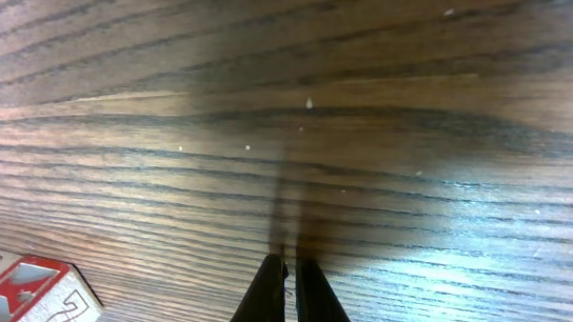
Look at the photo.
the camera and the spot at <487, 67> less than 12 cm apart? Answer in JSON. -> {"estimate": true}
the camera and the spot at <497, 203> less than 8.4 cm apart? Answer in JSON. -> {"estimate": true}
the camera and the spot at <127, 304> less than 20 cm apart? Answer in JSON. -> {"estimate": true}
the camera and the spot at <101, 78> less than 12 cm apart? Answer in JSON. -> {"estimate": true}
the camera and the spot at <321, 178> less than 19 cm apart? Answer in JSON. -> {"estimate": true}
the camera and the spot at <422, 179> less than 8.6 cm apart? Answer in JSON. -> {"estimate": true}
